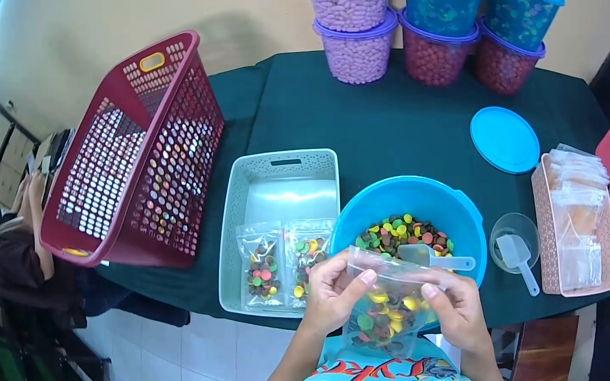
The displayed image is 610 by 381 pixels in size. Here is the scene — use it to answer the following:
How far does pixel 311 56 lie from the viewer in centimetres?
75.8

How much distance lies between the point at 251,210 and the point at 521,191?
0.631 metres

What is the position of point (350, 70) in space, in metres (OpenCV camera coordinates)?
(0.111, -0.317, 0.625)

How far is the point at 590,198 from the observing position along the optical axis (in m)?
0.306

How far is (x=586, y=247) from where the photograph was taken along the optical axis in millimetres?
312

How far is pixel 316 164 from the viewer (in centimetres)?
55.2

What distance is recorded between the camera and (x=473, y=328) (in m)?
0.180

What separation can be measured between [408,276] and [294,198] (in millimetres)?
369

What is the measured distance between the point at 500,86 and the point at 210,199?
838 millimetres

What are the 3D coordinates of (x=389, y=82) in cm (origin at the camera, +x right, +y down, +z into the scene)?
(22.5, -30.3, 64.8)

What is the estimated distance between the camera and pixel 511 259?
37.1 cm

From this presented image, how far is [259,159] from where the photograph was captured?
56.0 cm

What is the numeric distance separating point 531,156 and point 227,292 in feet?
2.467

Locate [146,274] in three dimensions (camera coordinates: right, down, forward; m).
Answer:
(-0.420, 0.207, 0.559)

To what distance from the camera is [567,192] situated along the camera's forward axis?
1.086ft

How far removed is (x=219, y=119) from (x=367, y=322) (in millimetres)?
643

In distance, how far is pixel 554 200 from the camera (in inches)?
13.34

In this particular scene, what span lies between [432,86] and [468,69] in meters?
0.133
